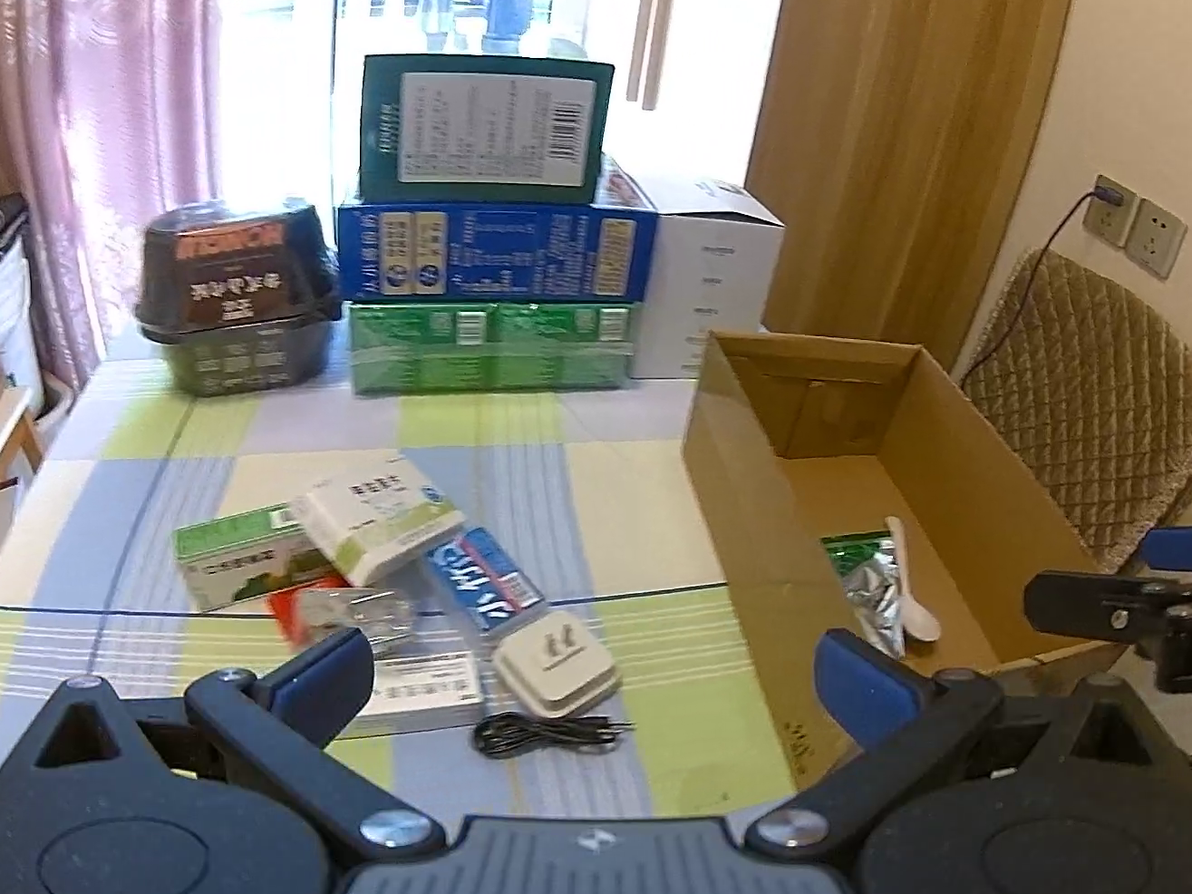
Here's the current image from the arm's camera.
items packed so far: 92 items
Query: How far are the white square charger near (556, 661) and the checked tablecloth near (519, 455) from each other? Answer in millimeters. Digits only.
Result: 224
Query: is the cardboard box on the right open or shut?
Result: it's open at the top
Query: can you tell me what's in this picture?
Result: a gripper is over a table with a checked cloth, with a pile of small boxes and a cable in the middle, stacked packages at the back and a cardboard box on the right.
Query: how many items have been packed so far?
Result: 92 items have been packed so far.
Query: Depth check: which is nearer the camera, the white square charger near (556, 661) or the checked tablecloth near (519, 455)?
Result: white square charger
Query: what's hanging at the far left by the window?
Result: it's a pinkish-purple curtain.
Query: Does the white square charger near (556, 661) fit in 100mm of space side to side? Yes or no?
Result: yes
